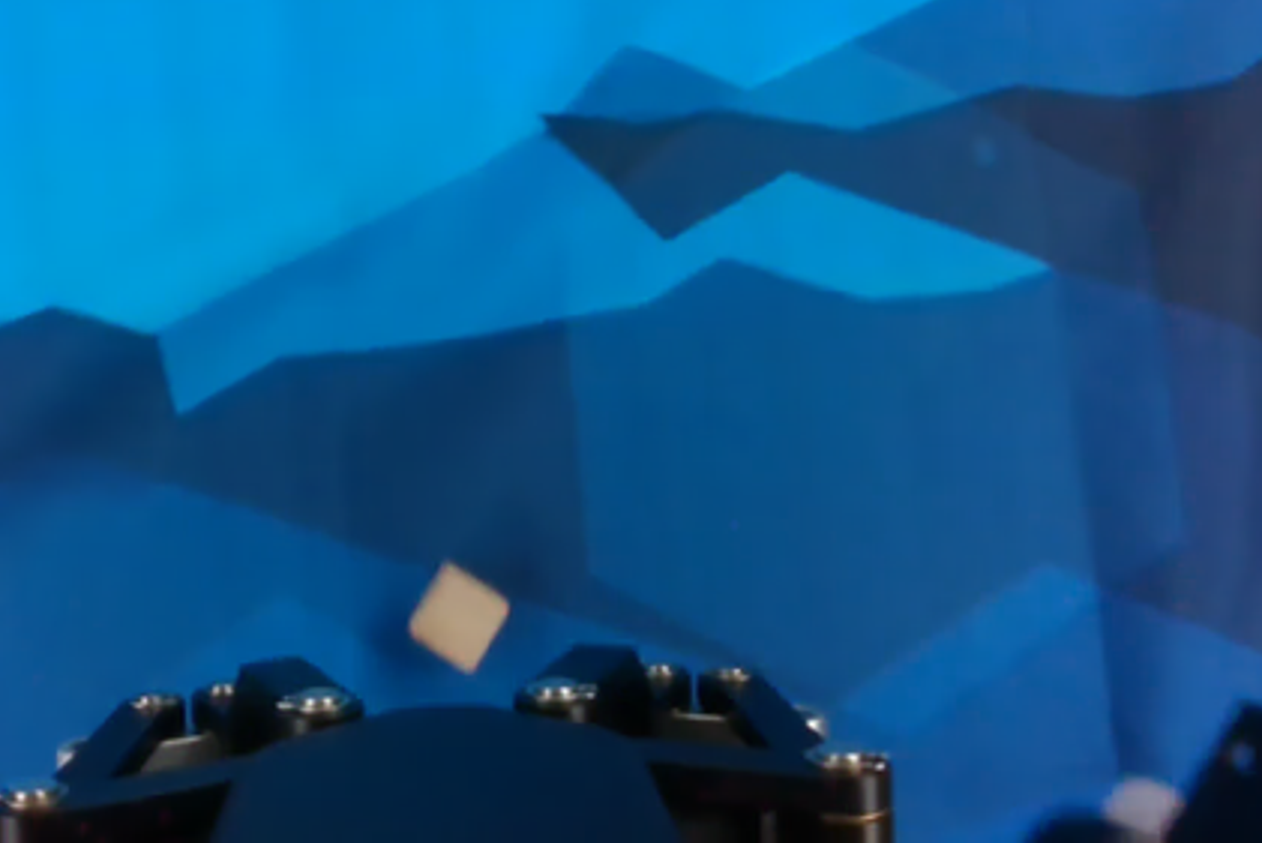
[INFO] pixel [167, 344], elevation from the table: 0.000 m.
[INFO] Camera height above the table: 0.370 m.
